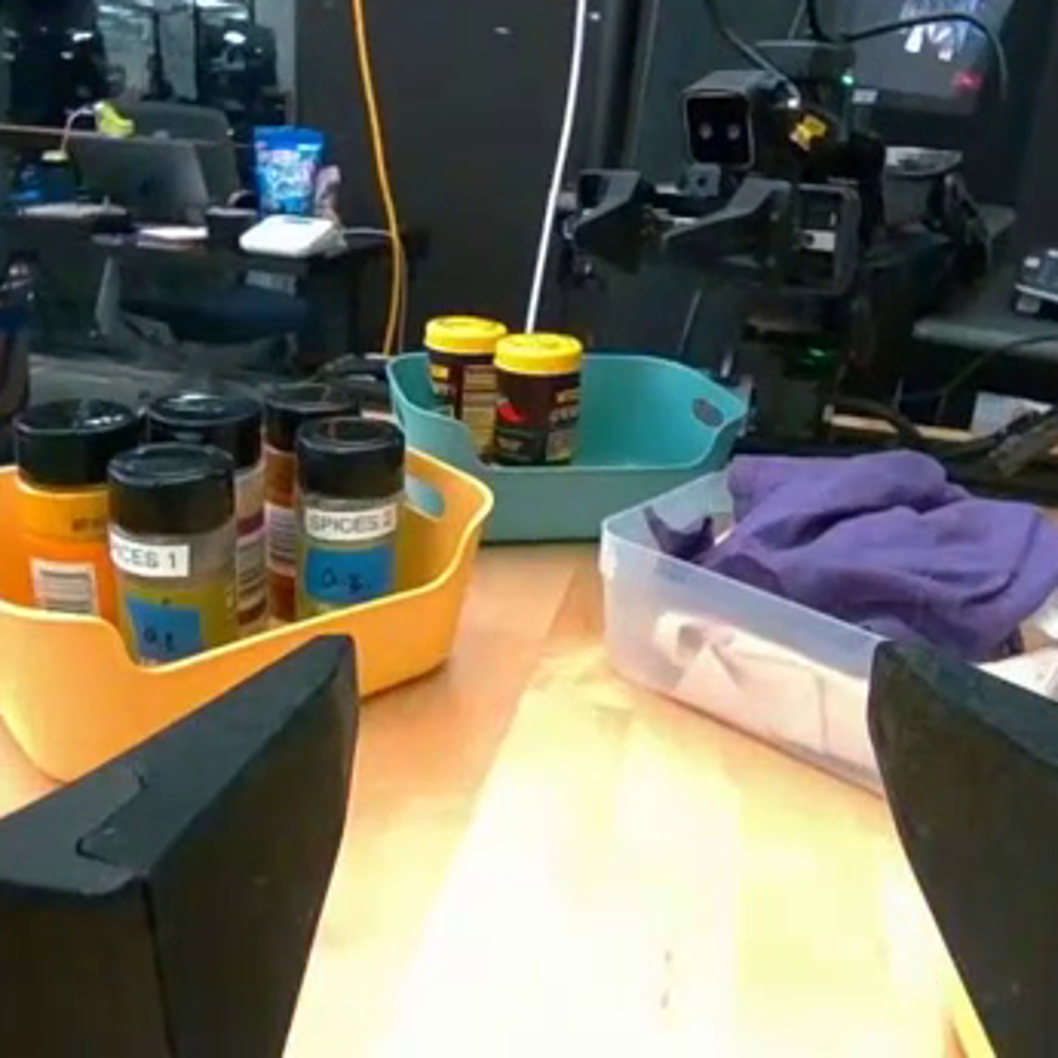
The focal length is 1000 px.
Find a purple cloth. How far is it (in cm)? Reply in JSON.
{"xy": [918, 562], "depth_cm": 40.0}
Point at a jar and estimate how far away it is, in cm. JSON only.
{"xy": [170, 476], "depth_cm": 34.9}
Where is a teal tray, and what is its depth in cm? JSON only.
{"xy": [660, 415], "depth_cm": 67.7}
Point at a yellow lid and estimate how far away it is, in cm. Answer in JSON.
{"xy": [464, 335], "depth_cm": 57.9}
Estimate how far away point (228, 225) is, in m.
2.090
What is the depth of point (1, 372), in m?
2.900
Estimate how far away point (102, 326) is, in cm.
312.8
